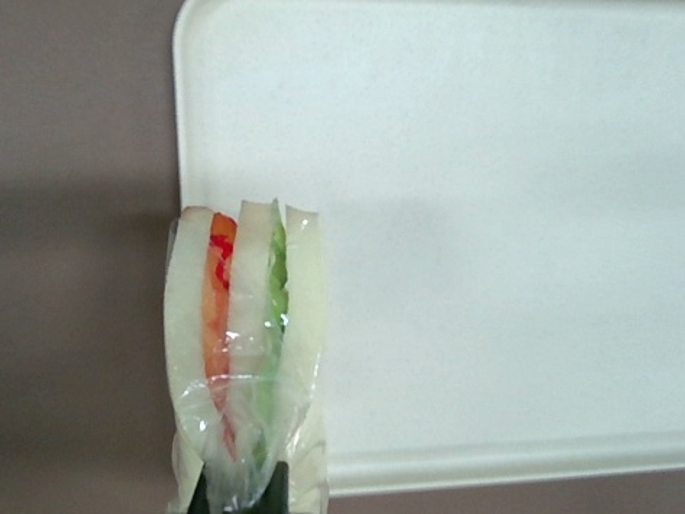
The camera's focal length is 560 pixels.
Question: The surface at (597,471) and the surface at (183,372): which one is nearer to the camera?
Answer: The surface at (183,372).

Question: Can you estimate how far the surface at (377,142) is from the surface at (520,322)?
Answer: 13.2 cm.

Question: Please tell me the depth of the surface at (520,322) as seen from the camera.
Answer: 32.4 cm.

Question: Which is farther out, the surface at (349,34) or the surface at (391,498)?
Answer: The surface at (391,498).

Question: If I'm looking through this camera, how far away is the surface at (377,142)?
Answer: 28.9 cm.

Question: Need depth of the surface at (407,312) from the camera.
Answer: 31.0 cm.

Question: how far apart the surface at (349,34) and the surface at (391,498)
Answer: 26.2 cm.

